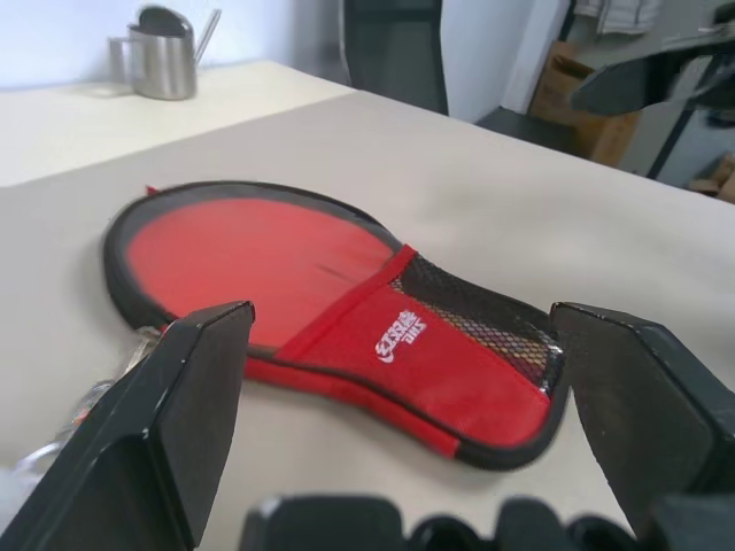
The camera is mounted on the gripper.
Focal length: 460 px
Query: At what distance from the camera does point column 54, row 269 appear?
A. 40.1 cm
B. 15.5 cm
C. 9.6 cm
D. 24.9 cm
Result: D
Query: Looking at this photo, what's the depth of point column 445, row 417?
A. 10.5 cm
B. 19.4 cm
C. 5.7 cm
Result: B
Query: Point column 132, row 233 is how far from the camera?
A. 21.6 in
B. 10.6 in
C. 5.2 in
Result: B
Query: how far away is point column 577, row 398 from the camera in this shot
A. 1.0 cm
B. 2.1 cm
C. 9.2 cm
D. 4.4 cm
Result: C
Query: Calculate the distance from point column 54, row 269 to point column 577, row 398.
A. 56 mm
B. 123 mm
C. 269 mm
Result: C
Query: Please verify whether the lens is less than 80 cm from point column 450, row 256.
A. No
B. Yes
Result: B
